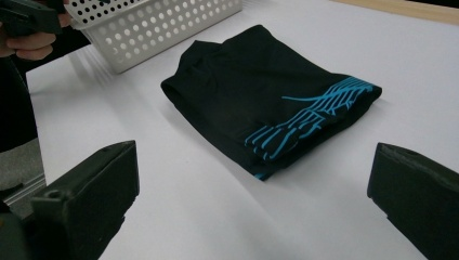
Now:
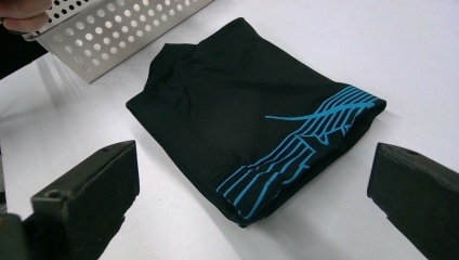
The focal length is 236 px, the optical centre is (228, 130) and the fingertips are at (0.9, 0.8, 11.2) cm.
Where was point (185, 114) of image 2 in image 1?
[214, 92]
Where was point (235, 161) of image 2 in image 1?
[258, 125]
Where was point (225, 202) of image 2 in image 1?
[251, 151]
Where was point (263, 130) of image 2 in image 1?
[281, 106]
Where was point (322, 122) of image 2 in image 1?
[329, 101]
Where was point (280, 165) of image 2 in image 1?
[297, 125]
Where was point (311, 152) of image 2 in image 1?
[321, 118]
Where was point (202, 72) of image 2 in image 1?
[227, 62]
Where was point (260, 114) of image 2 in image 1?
[277, 95]
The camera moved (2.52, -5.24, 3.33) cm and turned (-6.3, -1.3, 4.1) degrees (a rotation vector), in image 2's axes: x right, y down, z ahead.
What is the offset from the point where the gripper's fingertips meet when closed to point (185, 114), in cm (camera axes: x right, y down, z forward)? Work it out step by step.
Match in image 1: (214, 92)
Lens distortion: small
With the camera's turn undone = (214, 92) rotated by (6.3, 1.3, -4.1) degrees = (215, 66)
Parallax in y = 66 − 114 = -48 px
Pixels from centre = 66 − 130 = -64 px
Depth = (focal length × move down − pixels from centre × move ahead) / parallax = (236 × (-5.24) − (-64) × 3.33) / (-48) = (-1236.64 − (-213.12)) / (-48) = -1023.52 / (-48) = 21.3 cm
Right of the camera = (x − centre x) × depth / focal length = (185 − 228) × 21.3 / 236 = -3.9 cm
Down from the camera = (y − centre y) × depth / focal length = (114 − 130) × 21.3 / 236 = -1.4 cm
Offset = (right, down, depth) − fingertips = (-3.9, -1.4, 21.3) − (0.9, 0.8, 11.2) = (-4.8, -2.2, 10.1) cm
Between the fingers? no
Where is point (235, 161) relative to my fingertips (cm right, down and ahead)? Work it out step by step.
Match in image 1: (258, 125)
Lens distortion: small
With the camera's turn undone = (258, 125) rotated by (6.3, 1.3, -4.1) degrees = (262, 96)
Parallax in y = 96 − 161 = -65 px
Pixels from centre = 96 − 130 = -34 px
Depth = (focal length × move down − pixels from centre × move ahead) / parallax = (236 × (-5.24) − (-34) × 3.33) / (-65) = (-1236.64 − (-113.22)) / (-65) = -1123.42 / (-65) = 17.3 cm
Right of the camera = (x − centre x) × depth / focal length = (235 − 228) × 17.3 / 236 = 0.5 cm
Down from the camera = (y − centre y) × depth / focal length = (161 − 130) × 17.3 / 236 = 2.3 cm
Offset = (right, down, depth) − fingertips = (0.5, 2.3, 17.3) − (0.9, 0.8, 11.2) = (-0.4, 1.5, 6.1) cm
Between the fingers? no
